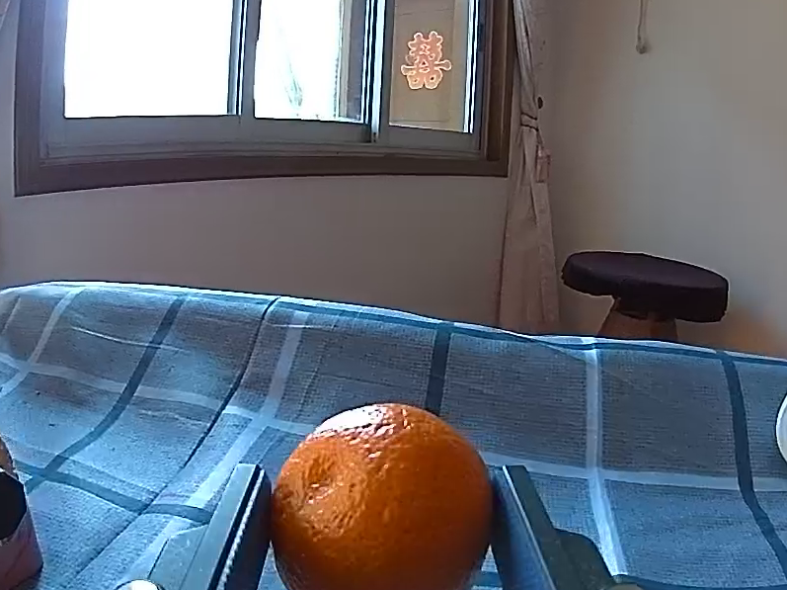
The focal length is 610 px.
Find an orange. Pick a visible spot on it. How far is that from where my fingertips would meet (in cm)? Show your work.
Where the fingertips would meet: at (379, 490), depth ~ 12.9 cm
Orange: at (381, 500), depth ~ 10.2 cm
Forward = object depth - fingertip depth = 10.2 - 12.9 = -2.7 cm
Right of the fingertips ~ 0.0 cm
Down from the fingertips ~ -0.6 cm
Total distance = sqrt(forward**2 + right**2 + down**2) = sqrt((-2.7)**2 + 0.0**2 + (-0.6)**2) = 2.8 cm
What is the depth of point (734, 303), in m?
2.096
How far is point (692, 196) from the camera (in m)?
2.138
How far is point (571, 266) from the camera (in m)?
2.003
